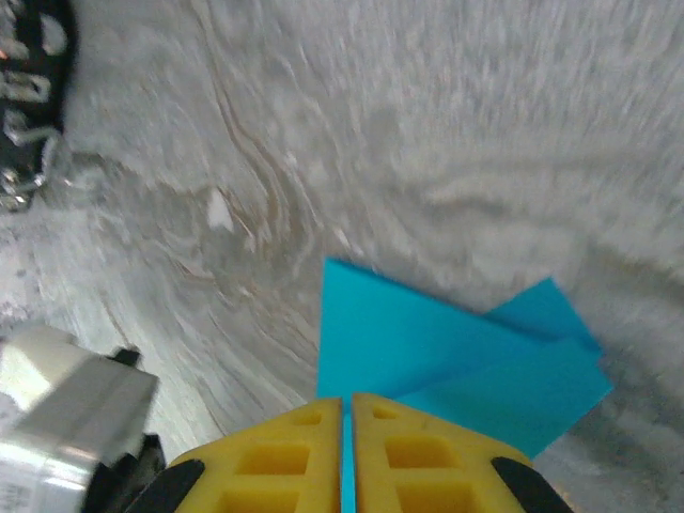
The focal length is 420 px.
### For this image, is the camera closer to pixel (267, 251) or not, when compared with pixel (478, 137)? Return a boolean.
false

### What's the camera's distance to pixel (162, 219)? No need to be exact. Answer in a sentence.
It's roughly 23 cm from the lens.

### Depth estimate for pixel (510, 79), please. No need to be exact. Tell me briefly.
9 cm.

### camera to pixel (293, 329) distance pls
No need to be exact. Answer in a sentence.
That's 16 cm.

